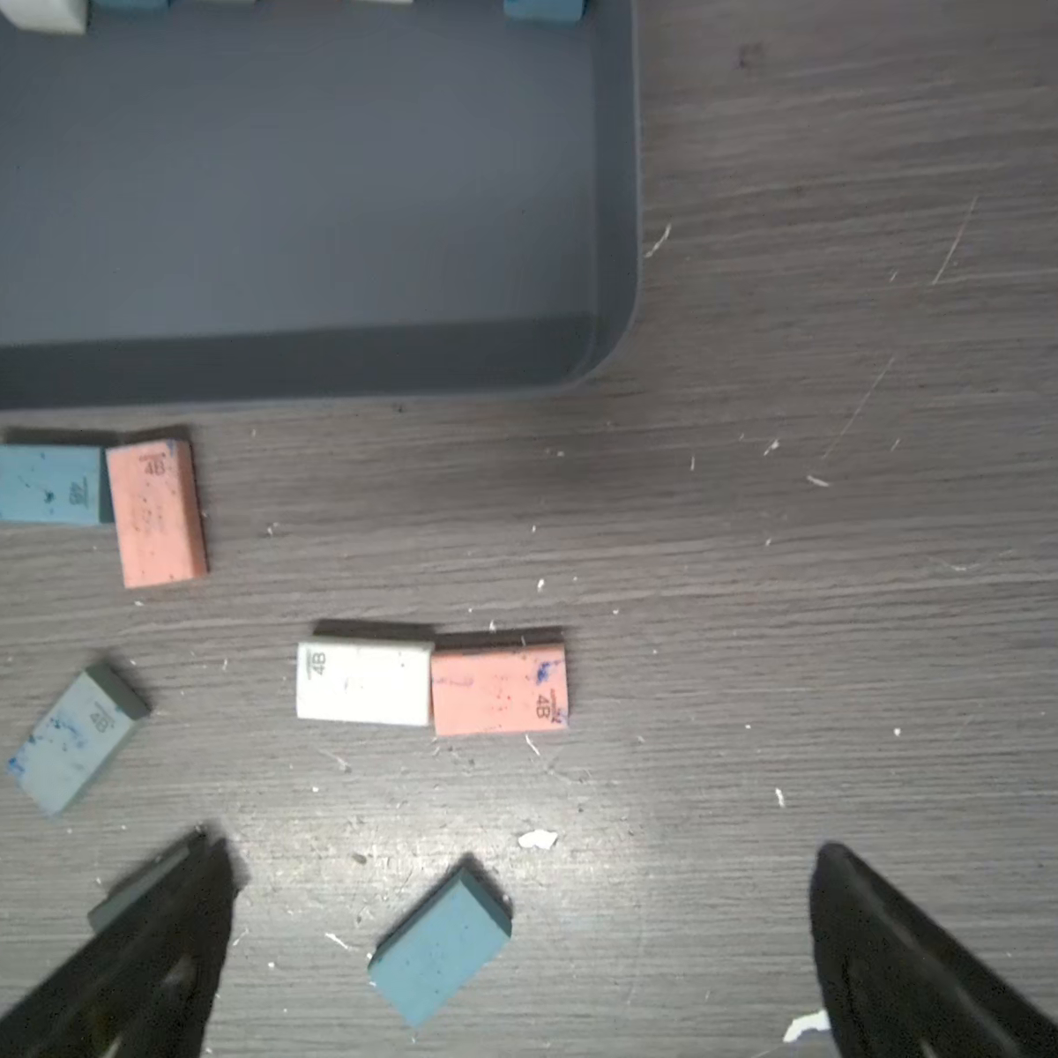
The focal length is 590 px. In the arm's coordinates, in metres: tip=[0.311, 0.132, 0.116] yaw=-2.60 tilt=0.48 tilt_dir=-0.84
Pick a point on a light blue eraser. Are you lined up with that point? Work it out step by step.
Light blue eraser: at (87, 725)
Going straight down, the gripper lands at: (570, 701)
Gap right in the image ≈ -0.167 m
Gap up in the image ≈ -0.012 m
Image right, in the arm's axes = (cos(yaw), sin(yaw)) = (cos(-2.60), sin(-2.60)) = (-0.857, -0.516)
Image up, in the arm's axes = (-sin(yaw), cos(yaw)) = (0.516, -0.857)
Move = gap right × image right + gap up × image up = -0.167 × (-0.857, -0.516) + (-0.012) × (0.516, -0.857) = (0.137, 0.096) m
Goal = tip + move = (0.311, 0.132) + (0.137, 0.096) = (0.448, 0.228) m
Distance to move = √(0.137² + 0.096²) = 0.167 m
Lined up (within 0.02 m)? 0.167 ≥ 0.02, so no
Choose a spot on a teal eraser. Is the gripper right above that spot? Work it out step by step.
Teal eraser: at (34, 482)
Going straight down, the gripper lands at: (570, 701)
Gap right in the image ≈ -0.183 m
Gap up in the image ≈ 0.066 m
Image right, in the arm's axes = (cos(yaw), sin(yaw)) = (cos(-2.60), sin(-2.60)) = (-0.857, -0.516)
Image up, in the arm's axes = (-sin(yaw), cos(yaw)) = (0.516, -0.857)
Move = gap right × image right + gap up × image up = -0.183 × (-0.857, -0.516) + 0.066 × (0.516, -0.857) = (0.191, 0.038) m
Goal = tip + move = (0.311, 0.132) + (0.191, 0.038) = (0.502, 0.170) m
Distance to move = √(0.191² + 0.038²) = 0.195 m
Lined up (within 0.02 m)? 0.195 ≥ 0.02, so no
